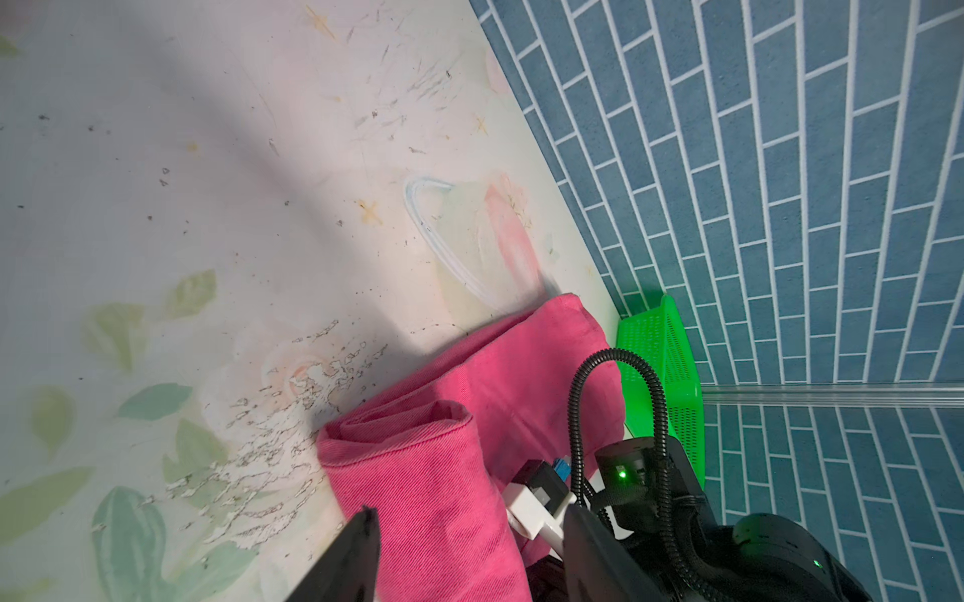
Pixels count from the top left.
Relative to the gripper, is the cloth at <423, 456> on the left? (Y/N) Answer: Y.
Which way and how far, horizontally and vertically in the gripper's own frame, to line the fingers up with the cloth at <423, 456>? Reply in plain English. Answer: In the gripper frame, pointing the fingers straight at the cloth at <423, 456> calls for a shift of 1.1 inches left and 2.7 inches down.
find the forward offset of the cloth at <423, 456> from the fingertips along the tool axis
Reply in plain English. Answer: Projected onto the approach axis, the distance from the fingertips to the cloth at <423, 456> comes to 3.2 inches.
